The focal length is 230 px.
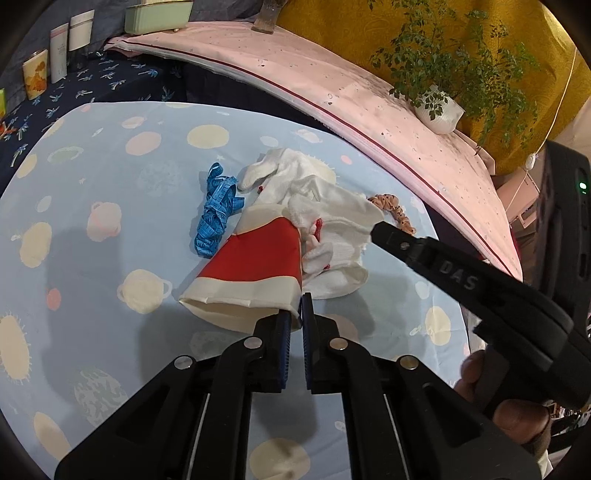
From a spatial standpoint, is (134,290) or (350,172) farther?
(350,172)

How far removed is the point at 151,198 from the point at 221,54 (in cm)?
35.0

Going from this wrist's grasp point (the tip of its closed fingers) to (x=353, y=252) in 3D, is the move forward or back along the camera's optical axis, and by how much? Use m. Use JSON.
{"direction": "forward", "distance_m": 0.055}

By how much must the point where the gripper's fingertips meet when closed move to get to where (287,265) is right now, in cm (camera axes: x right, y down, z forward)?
(-0.5, -2.0, 0.4)

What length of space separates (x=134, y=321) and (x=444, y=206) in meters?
0.45

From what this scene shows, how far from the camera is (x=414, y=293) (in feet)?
0.76

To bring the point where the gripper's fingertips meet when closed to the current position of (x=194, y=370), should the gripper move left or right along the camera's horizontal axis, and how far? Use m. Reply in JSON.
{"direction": "left", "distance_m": 0.034}

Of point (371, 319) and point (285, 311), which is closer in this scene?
point (285, 311)

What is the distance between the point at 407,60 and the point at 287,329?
67.1 centimetres

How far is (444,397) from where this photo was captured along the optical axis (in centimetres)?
4.5

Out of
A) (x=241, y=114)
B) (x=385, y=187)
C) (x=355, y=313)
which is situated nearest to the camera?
(x=355, y=313)

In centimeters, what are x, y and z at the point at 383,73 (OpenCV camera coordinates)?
(36.2, -69.2, 71.0)

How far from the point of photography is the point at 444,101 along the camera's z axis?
47.3 centimetres

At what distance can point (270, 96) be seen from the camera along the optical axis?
339 mm

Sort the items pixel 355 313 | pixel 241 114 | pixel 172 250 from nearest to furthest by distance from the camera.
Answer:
pixel 172 250 < pixel 355 313 < pixel 241 114

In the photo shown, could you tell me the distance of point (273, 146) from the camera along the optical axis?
0.893 feet

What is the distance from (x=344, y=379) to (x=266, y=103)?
0.41 m

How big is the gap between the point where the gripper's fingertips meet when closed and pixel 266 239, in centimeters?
4.7

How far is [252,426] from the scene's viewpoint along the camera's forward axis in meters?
0.12

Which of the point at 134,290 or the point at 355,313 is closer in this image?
the point at 134,290

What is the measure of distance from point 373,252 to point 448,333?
15.2 cm

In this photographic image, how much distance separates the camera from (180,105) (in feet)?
0.86

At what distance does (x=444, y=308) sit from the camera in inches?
9.45

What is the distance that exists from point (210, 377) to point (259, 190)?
0.576ft

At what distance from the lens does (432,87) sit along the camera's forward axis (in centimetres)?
49.6

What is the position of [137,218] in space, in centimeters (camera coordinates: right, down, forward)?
(-13.7, -1.9, 16.3)

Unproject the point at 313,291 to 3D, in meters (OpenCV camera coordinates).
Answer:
(0.014, 0.042, 0.179)
